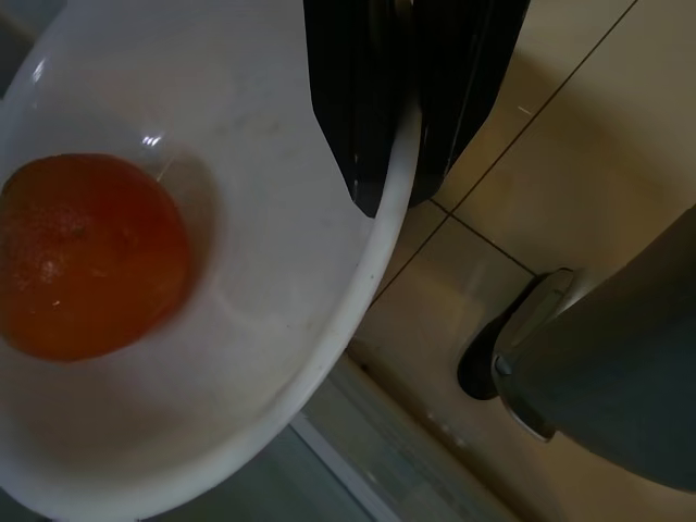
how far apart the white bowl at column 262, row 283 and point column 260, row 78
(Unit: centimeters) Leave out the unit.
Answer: 6.9
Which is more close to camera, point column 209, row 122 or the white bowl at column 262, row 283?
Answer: white bowl at column 262, row 283
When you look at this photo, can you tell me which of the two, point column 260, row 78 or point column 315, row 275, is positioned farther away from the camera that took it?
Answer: point column 260, row 78
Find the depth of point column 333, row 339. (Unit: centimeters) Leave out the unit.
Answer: 8.6
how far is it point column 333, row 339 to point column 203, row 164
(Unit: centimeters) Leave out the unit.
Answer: 10.4
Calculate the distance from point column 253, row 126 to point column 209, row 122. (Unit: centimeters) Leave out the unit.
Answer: 2.4
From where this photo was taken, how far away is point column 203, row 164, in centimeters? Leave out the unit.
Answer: 16.0
